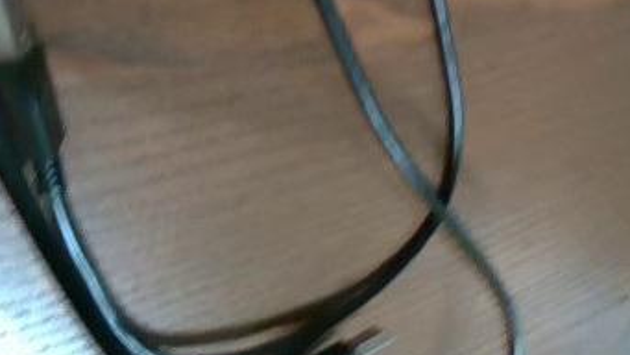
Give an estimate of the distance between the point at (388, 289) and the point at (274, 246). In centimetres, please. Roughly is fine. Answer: about 6 cm
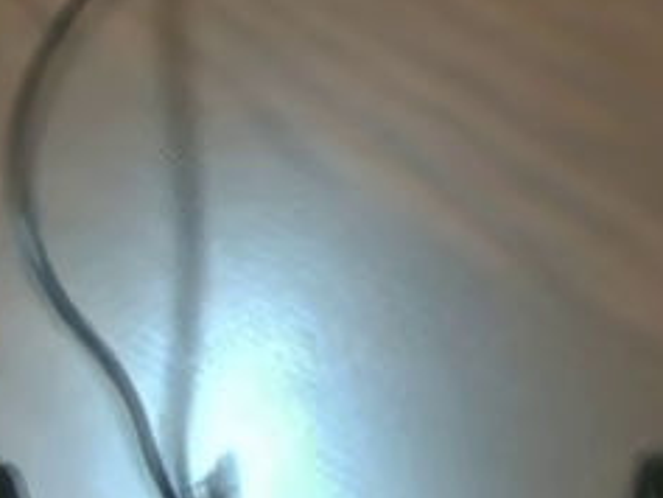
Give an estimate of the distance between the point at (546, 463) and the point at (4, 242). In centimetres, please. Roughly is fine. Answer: about 20 cm
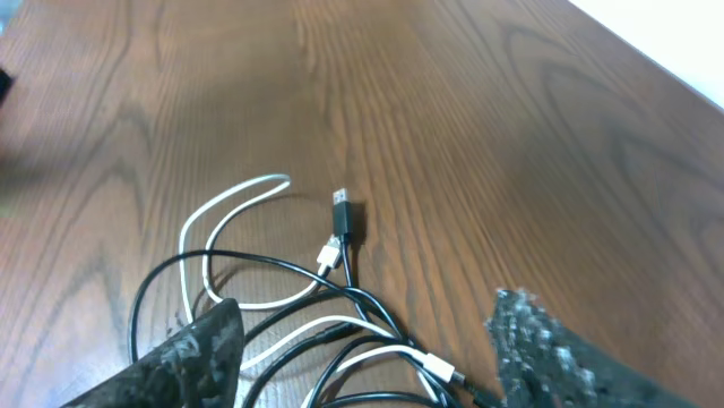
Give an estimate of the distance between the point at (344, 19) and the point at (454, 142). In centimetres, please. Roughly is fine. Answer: about 27 cm
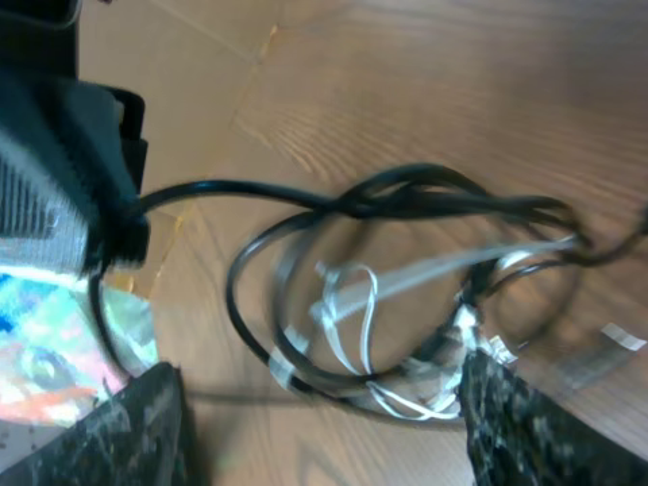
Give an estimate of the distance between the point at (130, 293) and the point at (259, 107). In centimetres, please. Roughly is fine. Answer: about 56 cm
